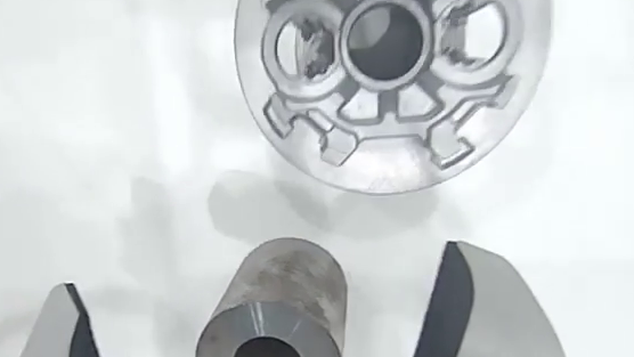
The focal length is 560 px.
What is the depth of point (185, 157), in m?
0.174
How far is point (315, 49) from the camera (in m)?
0.104
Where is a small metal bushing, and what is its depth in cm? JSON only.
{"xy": [267, 355], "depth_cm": 14.7}
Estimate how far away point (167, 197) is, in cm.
18.0
